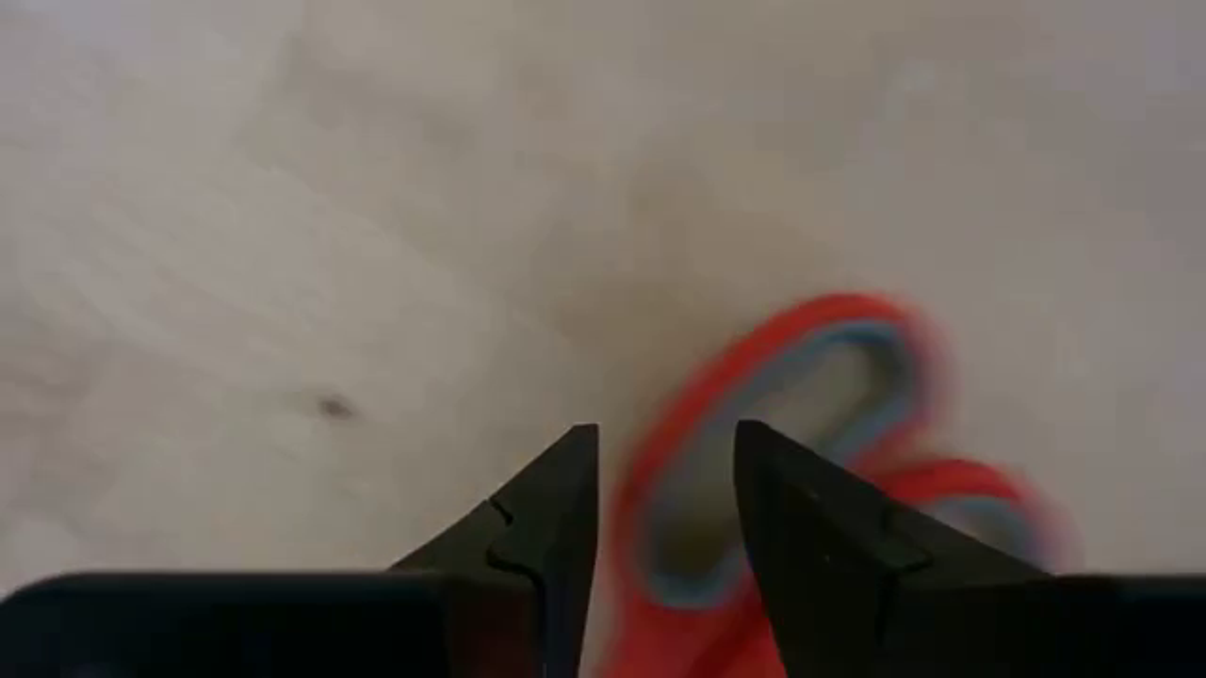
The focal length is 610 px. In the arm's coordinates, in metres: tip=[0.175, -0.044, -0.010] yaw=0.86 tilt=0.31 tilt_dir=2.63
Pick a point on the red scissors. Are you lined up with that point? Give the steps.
Red scissors: at (692, 628)
Where the gripper would land: (664, 439)
Offset right in the image ≈ 0.006 m
Offset up in the image ≈ -0.037 m
Image right, in the arm's axes = (cos(yaw), sin(yaw)) = (cos(0.86), sin(0.86)) = (0.652, 0.758)
Image up, in the arm's axes = (-sin(yaw), cos(yaw)) = (-0.758, 0.652)
Move = offset right * image right + offset up * image up = 0.006 * (0.652, 0.758) + (-0.037) * (-0.758, 0.652) = (0.032, -0.020) m
Goal = tip + move = (0.175, -0.044) + (0.032, -0.020) = (0.207, -0.064) m
Distance to move = sqrt(0.032^2 + (-0.020)^2) = 0.038 m
Lined up (within 0.02 m)? 0.038 >= 0.02, so no
